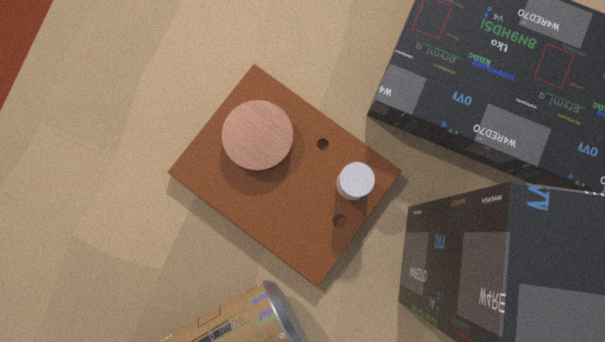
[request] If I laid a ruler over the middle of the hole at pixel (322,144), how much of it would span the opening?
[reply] 8mm
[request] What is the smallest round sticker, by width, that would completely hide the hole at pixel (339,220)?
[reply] 9mm
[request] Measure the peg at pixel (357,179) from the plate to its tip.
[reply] 27mm
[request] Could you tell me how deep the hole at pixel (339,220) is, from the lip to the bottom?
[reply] 4mm
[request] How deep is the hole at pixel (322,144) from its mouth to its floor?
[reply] 6mm
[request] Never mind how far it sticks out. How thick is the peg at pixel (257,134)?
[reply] 46mm
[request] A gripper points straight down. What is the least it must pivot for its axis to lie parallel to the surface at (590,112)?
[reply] 90 deg
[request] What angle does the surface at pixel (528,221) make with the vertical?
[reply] 90 deg
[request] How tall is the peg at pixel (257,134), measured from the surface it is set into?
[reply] 11mm
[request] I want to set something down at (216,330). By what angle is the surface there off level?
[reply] 39 deg
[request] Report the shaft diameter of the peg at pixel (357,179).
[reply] 21mm
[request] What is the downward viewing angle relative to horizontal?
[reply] 82 deg
